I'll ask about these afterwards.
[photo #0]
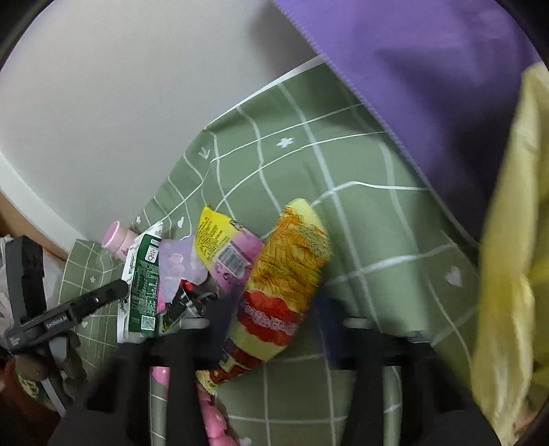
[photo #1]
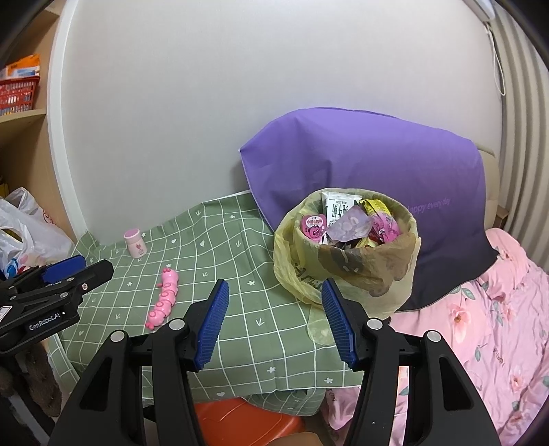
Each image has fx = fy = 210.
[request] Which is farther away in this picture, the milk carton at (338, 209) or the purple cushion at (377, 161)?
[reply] purple cushion
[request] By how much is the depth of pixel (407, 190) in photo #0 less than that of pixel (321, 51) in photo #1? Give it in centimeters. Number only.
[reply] 29.5
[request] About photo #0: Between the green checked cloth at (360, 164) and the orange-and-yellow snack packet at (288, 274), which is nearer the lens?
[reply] orange-and-yellow snack packet
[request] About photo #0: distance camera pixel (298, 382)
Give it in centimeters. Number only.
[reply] 11.8
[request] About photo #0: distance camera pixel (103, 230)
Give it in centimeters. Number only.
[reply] 34.1
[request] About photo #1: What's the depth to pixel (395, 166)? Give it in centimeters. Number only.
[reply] 49.6
